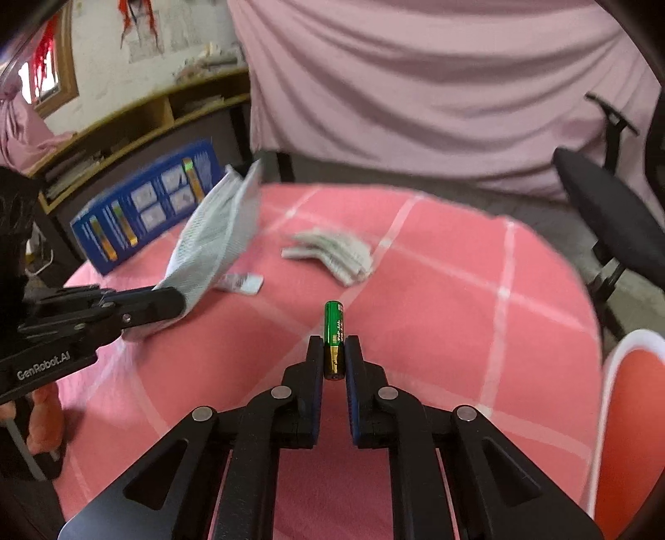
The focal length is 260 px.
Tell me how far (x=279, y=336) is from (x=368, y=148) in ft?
3.025

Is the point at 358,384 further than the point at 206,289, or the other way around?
the point at 206,289

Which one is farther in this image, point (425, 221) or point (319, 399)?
point (425, 221)

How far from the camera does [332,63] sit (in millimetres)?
684

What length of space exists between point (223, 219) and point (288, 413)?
0.404 feet

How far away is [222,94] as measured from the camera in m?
0.806

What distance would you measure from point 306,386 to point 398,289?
0.107m

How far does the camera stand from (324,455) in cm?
9.5

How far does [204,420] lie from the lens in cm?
6.2

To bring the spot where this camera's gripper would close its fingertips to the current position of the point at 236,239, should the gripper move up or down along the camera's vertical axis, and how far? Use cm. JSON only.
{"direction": "up", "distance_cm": 6.1}

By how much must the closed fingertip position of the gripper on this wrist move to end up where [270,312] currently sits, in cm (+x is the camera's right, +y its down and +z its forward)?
(-3.9, -1.4, 3.2)

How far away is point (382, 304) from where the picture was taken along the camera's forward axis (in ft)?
0.530

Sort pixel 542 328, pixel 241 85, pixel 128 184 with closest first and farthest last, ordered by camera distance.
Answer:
1. pixel 542 328
2. pixel 128 184
3. pixel 241 85

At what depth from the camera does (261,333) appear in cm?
14.9

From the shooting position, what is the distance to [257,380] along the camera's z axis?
0.416 ft

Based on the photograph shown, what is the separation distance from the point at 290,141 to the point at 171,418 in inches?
43.66

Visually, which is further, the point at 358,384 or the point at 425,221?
the point at 425,221

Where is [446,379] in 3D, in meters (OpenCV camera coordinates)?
(0.061, 0.053, 0.117)

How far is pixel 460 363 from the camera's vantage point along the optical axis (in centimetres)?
12.2

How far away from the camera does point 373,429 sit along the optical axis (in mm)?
66

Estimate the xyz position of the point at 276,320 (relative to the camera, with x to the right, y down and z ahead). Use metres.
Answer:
(-0.034, 0.026, 0.157)

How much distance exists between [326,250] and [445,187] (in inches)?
37.05

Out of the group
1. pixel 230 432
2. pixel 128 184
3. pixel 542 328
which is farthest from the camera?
pixel 128 184

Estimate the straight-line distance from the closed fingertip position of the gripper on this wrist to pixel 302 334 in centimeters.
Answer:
2.6

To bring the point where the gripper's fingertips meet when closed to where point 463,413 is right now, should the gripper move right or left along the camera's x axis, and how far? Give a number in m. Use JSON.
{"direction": "right", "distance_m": 0.041}

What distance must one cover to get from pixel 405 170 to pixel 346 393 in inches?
36.32

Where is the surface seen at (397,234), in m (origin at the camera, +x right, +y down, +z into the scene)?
(0.058, -0.037, 0.211)
